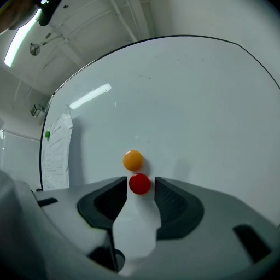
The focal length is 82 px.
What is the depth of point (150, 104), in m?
0.133
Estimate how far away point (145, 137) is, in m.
0.122
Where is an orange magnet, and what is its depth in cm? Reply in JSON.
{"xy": [132, 159], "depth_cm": 10.8}
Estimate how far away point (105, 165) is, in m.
0.127
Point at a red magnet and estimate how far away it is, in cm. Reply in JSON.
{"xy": [139, 183], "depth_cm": 10.2}
